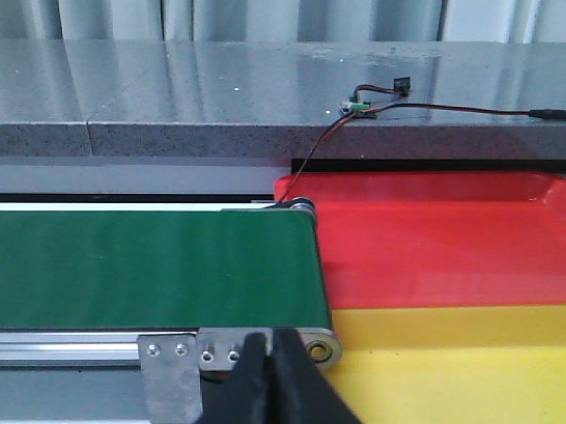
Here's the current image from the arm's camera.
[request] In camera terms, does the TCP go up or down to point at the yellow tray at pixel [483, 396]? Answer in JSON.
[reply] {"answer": "down"}
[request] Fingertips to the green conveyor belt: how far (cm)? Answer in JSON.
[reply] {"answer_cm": 27.2}
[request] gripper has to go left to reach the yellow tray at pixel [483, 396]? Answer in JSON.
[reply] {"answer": false}
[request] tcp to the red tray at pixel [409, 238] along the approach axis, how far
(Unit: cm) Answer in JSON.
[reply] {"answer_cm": 38.0}
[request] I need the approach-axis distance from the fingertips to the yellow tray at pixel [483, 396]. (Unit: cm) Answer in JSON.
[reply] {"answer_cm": 17.5}
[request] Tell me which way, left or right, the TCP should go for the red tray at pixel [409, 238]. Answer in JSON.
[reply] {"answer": "right"}
